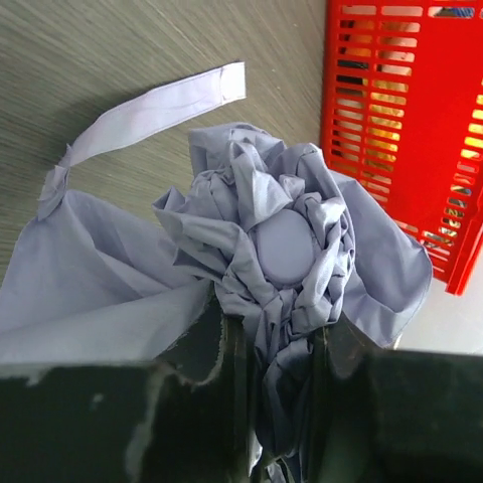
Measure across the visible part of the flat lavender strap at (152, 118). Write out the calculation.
Actual size: about 2.7 cm
Edges: (142, 94), (158, 132)
Size in pixels = sqrt((158 - 142)^2 + (132 - 94)^2) = 41 px
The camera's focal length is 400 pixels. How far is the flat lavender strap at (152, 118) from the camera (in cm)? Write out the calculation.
Distance from the camera = focal length * actual size / size in pixels = 400 * 2.7 / 41 = 26.3 cm
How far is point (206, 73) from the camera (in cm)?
29.7
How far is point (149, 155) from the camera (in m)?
0.27
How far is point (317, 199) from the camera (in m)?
0.12
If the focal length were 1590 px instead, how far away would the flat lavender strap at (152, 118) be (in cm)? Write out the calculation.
Distance from the camera = focal length * actual size / size in pixels = 1590 * 2.7 / 41 = 104.7 cm
